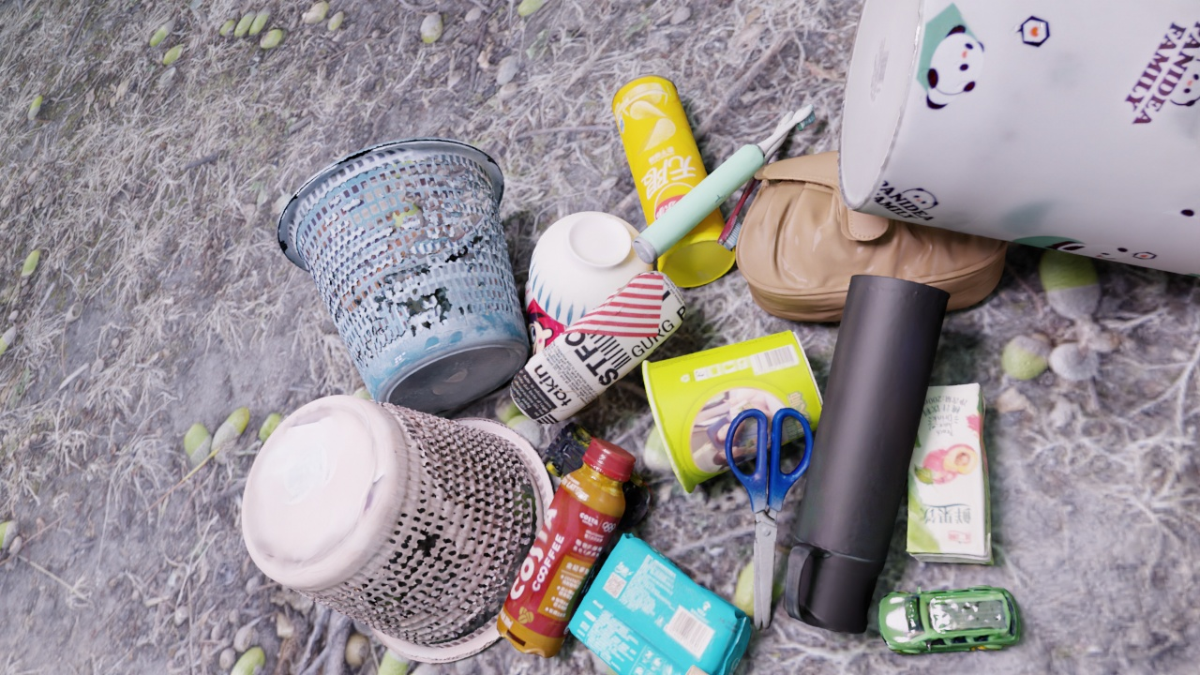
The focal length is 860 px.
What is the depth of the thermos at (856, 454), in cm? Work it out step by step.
Edge pixels: (902, 280), (822, 628)
True size parallel to the image plane ≈ 24.8 cm
Size in the image = √((902 − 822)² + (628 − 280)²) = 357 px
Distance from the camera = focal length × true size ÷ size in the image = 860 × 24.8 ÷ 357 = 59.7 cm
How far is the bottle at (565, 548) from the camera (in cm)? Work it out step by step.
Edge pixels: (615, 445), (520, 652)
True size parallel to the image plane ≈ 18.4 cm
Size in the image = √((615 − 520)² + (652 − 445)²) = 228 px
Distance from the camera = focal length × true size ÷ size in the image = 860 × 18.4 ÷ 228 = 69.4 cm
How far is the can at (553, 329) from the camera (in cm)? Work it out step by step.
Edge pixels: (540, 306), (583, 413)
True size parallel to the image plane ≈ 10.8 cm
Size in the image = √((583 − 540)² + (413 − 306)²) = 115 px
Distance from the camera = focal length × true size ÷ size in the image = 860 × 10.8 ÷ 115 = 80.8 cm
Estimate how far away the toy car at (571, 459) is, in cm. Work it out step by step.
Edge pixels: (551, 441), (646, 517)
True size parallel to the image plane ≈ 10.6 cm
Size in the image = √((646 − 551)² + (517 − 441)²) = 122 px
Distance from the camera = focal length × true size ÷ size in the image = 860 × 10.6 ÷ 122 = 74.7 cm
